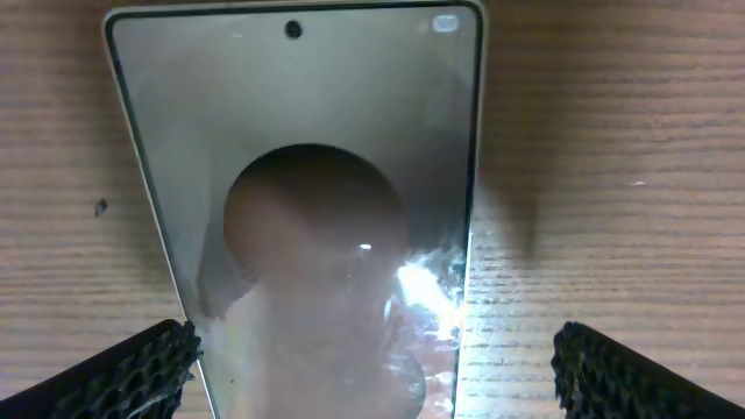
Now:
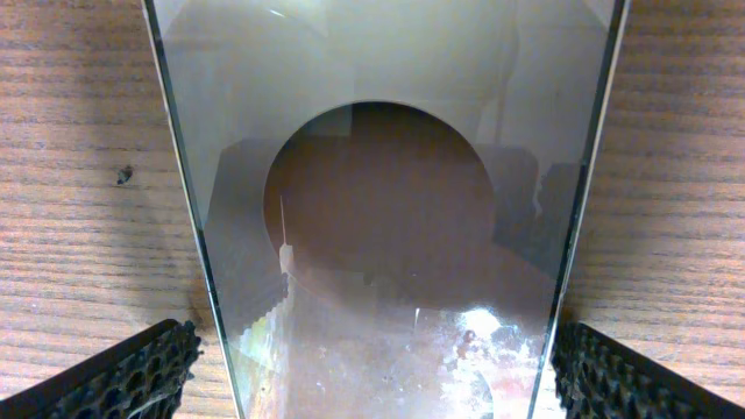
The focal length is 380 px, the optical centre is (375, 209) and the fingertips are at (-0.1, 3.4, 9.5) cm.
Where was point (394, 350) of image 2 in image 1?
[339, 339]
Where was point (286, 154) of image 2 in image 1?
[236, 189]
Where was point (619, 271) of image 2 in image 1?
[517, 263]
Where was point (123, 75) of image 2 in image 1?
[96, 126]
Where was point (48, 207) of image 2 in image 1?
[32, 238]
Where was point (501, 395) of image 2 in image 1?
[429, 369]
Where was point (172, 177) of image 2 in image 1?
[144, 208]
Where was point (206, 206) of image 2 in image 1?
[174, 229]
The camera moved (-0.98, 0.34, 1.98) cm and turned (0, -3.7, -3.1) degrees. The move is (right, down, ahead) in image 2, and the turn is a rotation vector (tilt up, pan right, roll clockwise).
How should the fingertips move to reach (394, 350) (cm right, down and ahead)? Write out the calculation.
Match in image 1: (339, 339)
Lens distortion: small
Without the rotation = (339, 339) rotated by (0, 3.7, 3.1) degrees = (357, 337)
Parallax in x = 357 - 394 = -37 px
Pixels from centre = 357 - 375 = -18 px
Depth = (focal length * move right - pixels from centre * move ahead) / parallax = (380 * (-0.98) - (-18) * 1.98) / (-37) = (-372.4 - (-35.64)) / (-37) = -336.76 / (-37) = 9.1 cm
Right of the camera = (x - centre x) * depth / focal length = (394 - 375) * 9.1 / 380 = 0.5 cm
Down from the camera = (y - centre y) * depth / focal length = (350 - 209) * 9.1 / 380 = 3.4 cm
From the fingertips = (right, down, depth) - fingertips = (0.5, 3.4, 9.1) - (-0.1, 3.4, 9.5) = (0.6, 0.0, -0.4) cm
Between the fingers? yes
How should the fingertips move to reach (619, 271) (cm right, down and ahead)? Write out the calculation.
Match in image 1: (517, 263)
Lens distortion: small
Without the rotation = (517, 263) rotated by (0, 3.7, 3.1) degrees = (542, 273)
Parallax in x = 542 - 619 = -77 px
Pixels from centre = 542 - 375 = 167 px
Depth = (focal length * move right - pixels from centre * move ahead) / parallax = (380 * (-0.98) - 167 * 1.98) / (-77) = (-372.4 - 330.66) / (-77) = -703.06 / (-77) = 9.1 cm
Right of the camera = (x - centre x) * depth / focal length = (619 - 375) * 9.1 / 380 = 5.8 cm
Down from the camera = (y - centre y) * depth / focal length = (271 - 209) * 9.1 / 380 = 1.5 cm
From the fingertips = (right, down, depth) - fingertips = (5.8, 1.5, 9.1) - (-0.1, 3.4, 9.5) = (5.9, -1.9, -0.4) cm
Between the fingers? no
